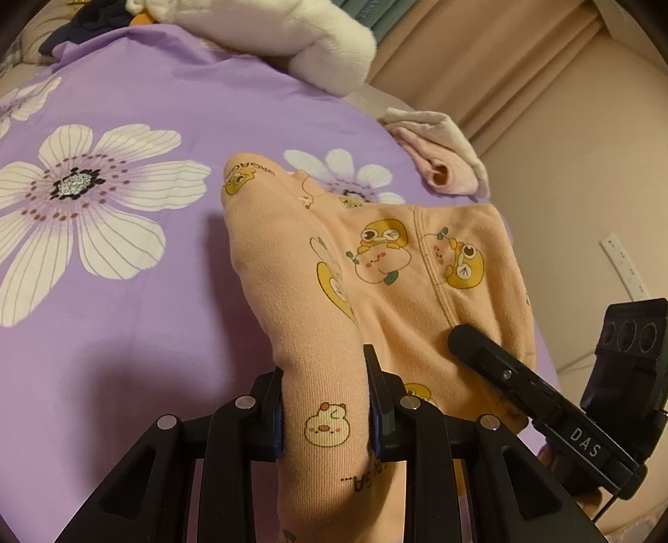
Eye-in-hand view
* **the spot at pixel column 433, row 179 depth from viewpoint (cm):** 51.3
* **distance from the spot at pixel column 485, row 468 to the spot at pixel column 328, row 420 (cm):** 4.8
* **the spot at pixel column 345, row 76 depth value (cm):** 38.7
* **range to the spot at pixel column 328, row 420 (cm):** 7.1
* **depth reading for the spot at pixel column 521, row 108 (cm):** 106.6
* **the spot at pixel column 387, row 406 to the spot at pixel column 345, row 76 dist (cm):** 50.1
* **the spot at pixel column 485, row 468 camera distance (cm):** 4.7
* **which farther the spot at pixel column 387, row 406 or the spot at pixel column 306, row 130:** spot at pixel column 306, row 130
